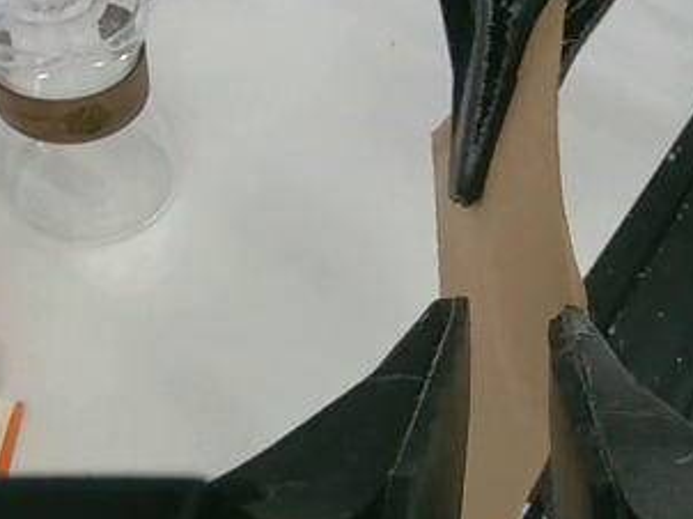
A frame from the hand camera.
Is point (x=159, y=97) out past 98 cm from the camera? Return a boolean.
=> false
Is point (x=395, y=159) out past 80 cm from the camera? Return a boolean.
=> false
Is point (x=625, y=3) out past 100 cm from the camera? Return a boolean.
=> false
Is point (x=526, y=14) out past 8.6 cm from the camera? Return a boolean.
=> true
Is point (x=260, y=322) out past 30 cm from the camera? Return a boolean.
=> true
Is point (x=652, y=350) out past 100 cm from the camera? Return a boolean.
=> false
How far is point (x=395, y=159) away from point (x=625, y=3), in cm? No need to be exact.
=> 25 cm
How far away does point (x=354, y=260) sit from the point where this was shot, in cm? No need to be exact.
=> 51 cm
